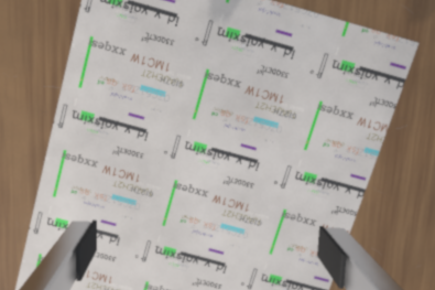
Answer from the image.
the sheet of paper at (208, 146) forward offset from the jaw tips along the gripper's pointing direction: 6.2 centimetres
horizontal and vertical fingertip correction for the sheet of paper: 0.4 centimetres to the right, 2.9 centimetres up
